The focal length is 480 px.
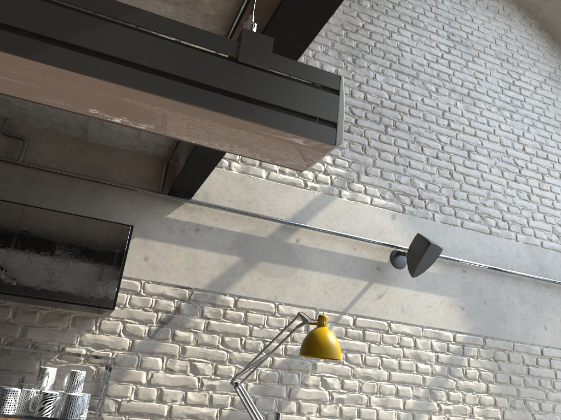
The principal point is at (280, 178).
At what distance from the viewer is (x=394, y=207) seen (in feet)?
11.7

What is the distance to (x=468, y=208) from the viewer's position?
12.6ft

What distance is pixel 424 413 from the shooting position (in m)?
3.16

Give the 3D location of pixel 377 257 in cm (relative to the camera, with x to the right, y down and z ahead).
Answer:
(68, 55, 339)

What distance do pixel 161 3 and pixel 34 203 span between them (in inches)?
60.6

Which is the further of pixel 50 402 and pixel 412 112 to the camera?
pixel 412 112

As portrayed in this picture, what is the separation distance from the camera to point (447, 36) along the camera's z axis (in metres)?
4.41

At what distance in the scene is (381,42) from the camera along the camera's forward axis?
4.06 m

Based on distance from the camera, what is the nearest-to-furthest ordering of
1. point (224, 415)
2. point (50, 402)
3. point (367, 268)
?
point (50, 402)
point (224, 415)
point (367, 268)

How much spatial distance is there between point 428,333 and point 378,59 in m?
2.16

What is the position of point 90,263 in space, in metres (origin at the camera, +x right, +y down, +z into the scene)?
(-0.91, 0.41, 2.33)

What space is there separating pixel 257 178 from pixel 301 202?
34 cm

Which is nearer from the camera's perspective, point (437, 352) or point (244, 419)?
point (244, 419)

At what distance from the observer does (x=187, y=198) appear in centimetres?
295

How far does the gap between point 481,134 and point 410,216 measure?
115 cm

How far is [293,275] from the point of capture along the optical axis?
3.11m

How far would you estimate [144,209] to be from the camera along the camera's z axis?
2886 mm

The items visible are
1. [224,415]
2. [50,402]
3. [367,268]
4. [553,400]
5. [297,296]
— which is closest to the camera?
[50,402]

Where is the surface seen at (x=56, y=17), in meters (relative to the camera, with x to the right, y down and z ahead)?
(-0.28, -0.20, 0.60)

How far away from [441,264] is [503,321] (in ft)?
2.13

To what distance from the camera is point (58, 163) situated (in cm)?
279

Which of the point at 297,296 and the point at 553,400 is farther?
the point at 553,400

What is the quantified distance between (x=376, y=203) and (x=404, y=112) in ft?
2.84
